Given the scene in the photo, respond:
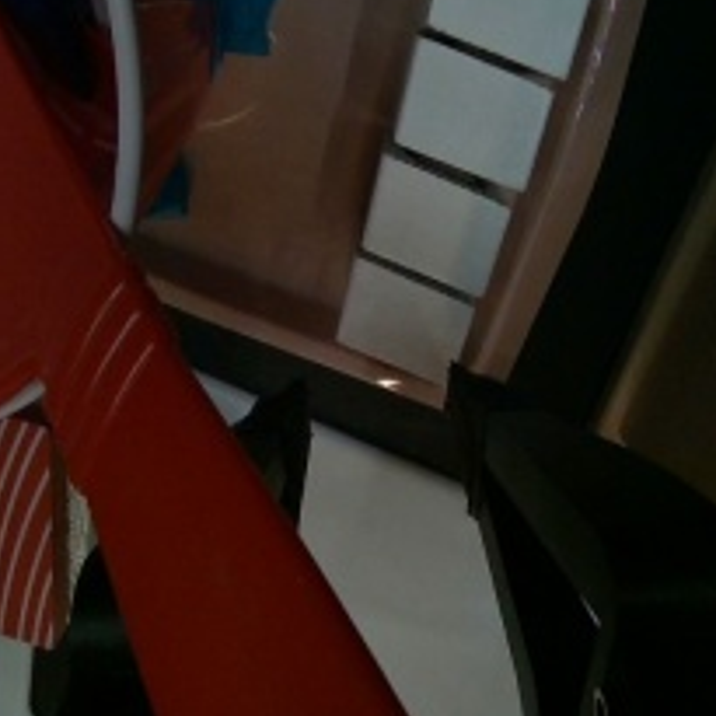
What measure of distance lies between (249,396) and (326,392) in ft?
0.100

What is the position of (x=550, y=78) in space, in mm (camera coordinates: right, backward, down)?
(48, -137, -53)

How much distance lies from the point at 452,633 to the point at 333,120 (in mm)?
165

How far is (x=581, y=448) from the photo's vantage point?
0.097m

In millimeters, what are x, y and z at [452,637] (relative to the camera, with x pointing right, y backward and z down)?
(40, -237, 90)

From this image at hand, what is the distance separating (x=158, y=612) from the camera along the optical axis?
6.5cm

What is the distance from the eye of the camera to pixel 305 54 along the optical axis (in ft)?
0.558

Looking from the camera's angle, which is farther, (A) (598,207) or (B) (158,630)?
(A) (598,207)

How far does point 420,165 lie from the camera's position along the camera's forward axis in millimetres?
146

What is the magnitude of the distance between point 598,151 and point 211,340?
14.4 cm

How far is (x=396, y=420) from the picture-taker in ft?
0.686

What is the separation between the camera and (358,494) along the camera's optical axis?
22.1 centimetres

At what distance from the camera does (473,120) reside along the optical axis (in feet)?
0.457

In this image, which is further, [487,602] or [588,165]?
[487,602]

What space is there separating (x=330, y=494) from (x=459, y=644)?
0.076 metres

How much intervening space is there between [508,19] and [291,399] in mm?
86

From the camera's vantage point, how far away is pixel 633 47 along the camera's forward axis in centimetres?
16.3

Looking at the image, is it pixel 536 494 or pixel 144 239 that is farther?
pixel 144 239

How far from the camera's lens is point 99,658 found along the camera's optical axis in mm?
71

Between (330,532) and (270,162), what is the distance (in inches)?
4.51

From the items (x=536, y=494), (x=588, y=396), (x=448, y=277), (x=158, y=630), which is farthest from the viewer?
(x=588, y=396)

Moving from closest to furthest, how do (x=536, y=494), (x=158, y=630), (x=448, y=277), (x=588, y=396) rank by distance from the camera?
1. (x=158, y=630)
2. (x=536, y=494)
3. (x=448, y=277)
4. (x=588, y=396)

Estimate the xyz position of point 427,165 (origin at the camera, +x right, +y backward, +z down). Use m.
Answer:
(0.019, -0.147, -0.039)
